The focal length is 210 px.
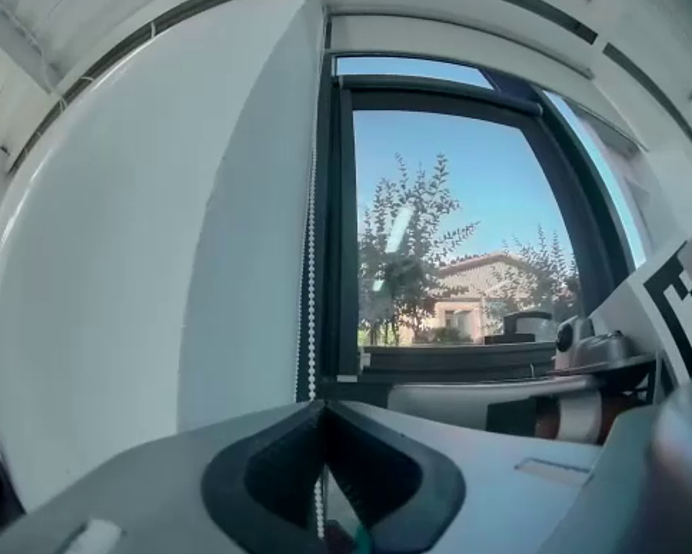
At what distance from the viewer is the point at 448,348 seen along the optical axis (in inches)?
12.90

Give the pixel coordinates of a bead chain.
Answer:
(310,266)

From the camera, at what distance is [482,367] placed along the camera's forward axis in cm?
30.9

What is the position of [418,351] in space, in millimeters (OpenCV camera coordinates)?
(118, 117, 329)

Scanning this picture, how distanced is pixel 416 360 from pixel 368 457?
27.9 cm

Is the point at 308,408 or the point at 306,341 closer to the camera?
the point at 308,408

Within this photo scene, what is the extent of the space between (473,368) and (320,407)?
31.9 centimetres

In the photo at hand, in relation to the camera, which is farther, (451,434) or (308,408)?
(308,408)

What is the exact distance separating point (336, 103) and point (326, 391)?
2.235 ft

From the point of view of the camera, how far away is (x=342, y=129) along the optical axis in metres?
0.481

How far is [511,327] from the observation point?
36.7 centimetres

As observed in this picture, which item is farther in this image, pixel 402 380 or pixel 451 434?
pixel 402 380

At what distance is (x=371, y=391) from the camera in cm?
30.5

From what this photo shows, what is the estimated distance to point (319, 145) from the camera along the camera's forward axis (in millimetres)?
404

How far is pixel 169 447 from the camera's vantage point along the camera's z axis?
45 millimetres

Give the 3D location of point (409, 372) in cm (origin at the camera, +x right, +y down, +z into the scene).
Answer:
(10.2, 14.7, 31.4)

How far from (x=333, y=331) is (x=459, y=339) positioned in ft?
0.772

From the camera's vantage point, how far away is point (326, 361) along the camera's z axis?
1.047 ft
